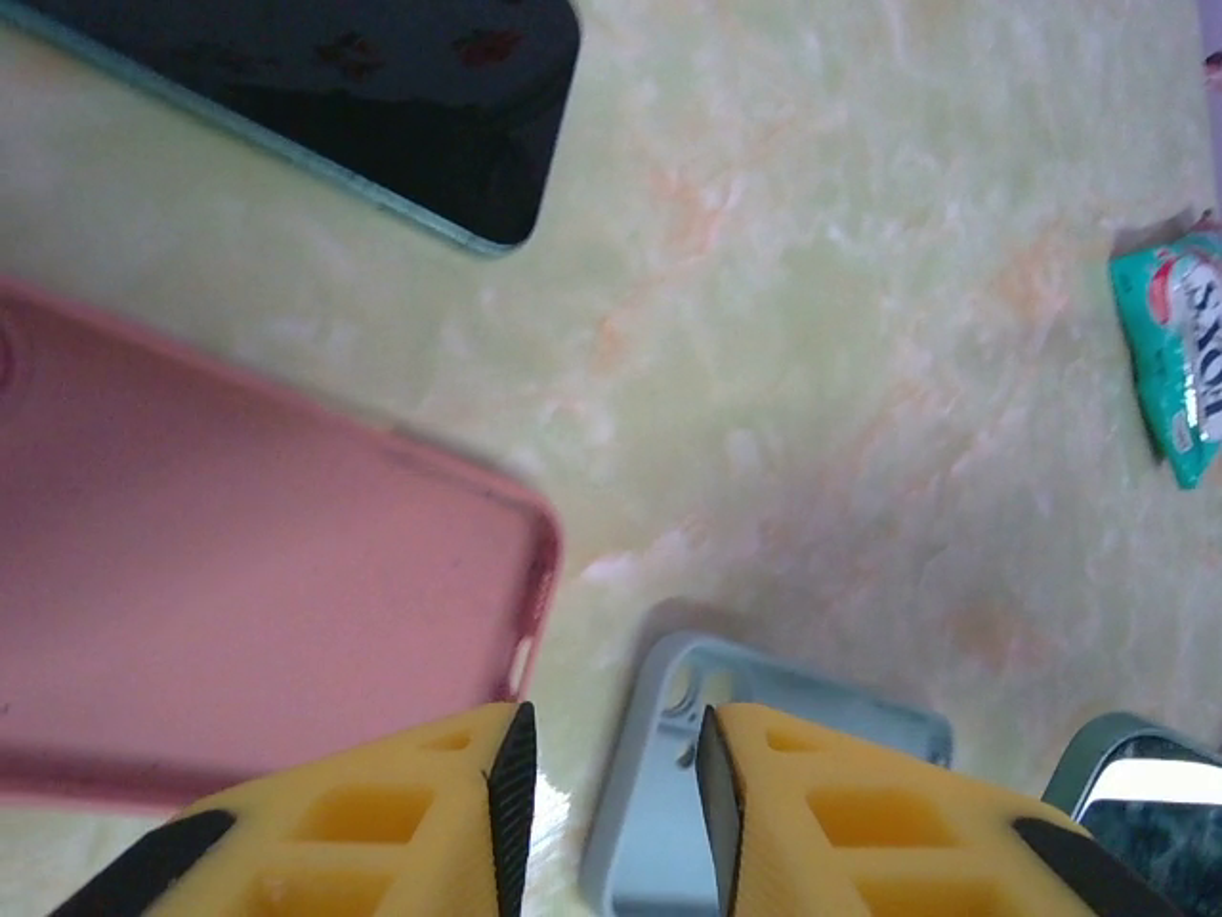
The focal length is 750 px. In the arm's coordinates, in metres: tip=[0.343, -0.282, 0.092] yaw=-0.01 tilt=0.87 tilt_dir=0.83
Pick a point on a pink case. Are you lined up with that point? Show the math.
Pink case: at (256, 583)
Spot straight below the gripper: (396, 627)
Error right in the image: about -0.028 m
Error up in the image: about 0.010 m
Image right, in the arm's axes = (cos(yaw), sin(yaw)) = (cos(-0.01), sin(-0.01)) = (1.000, -0.010)
Image up, in the arm's axes = (-sin(yaw), cos(yaw)) = (0.010, 1.000)
Move = error right * image right + error up * image up = -0.028 * (1.000, -0.010) + 0.010 * (0.010, 1.000) = (-0.028, 0.010) m
New position = tip + move = (0.343, -0.282) + (-0.028, 0.010) = (0.315, -0.272) m
Length of the move = sqrt((-0.028)^2 + 0.010^2) = 0.030 m
Lined up (within 0.02 m)? 0.030 >= 0.02, so no
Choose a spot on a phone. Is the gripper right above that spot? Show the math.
Phone: at (426, 104)
Spot straight below the gripper: (396, 627)
Error right in the image: about -0.002 m
Error up in the image: about 0.109 m
Image right, in the arm's axes = (cos(yaw), sin(yaw)) = (cos(-0.01), sin(-0.01)) = (1.000, -0.010)
Image up, in the arm's axes = (-sin(yaw), cos(yaw)) = (0.010, 1.000)
Move = error right * image right + error up * image up = -0.002 * (1.000, -0.010) + 0.109 * (0.010, 1.000) = (-0.001, 0.109) m
New position = tip + move = (0.343, -0.282) + (-0.001, 0.109) = (0.342, -0.173) m
Length of the move = sqrt((-0.001)^2 + 0.109^2) = 0.109 m
Lined up (within 0.02 m)? 0.109 >= 0.02, so no
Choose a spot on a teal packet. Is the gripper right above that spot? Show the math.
Teal packet: at (1169, 285)
Spot straight below the gripper: (396, 627)
Error right in the image: about 0.406 m
Error up in the image: about 0.151 m
Image right, in the arm's axes = (cos(yaw), sin(yaw)) = (cos(-0.01), sin(-0.01)) = (1.000, -0.010)
Image up, in the arm's axes = (-sin(yaw), cos(yaw)) = (0.010, 1.000)
Move = error right * image right + error up * image up = 0.406 * (1.000, -0.010) + 0.151 * (0.010, 1.000) = (0.408, 0.147) m
New position = tip + move = (0.343, -0.282) + (0.408, 0.147) = (0.751, -0.135) m
Length of the move = sqrt(0.408^2 + 0.147^2) = 0.434 m
Lined up (within 0.02 m)? 0.434 >= 0.02, so no
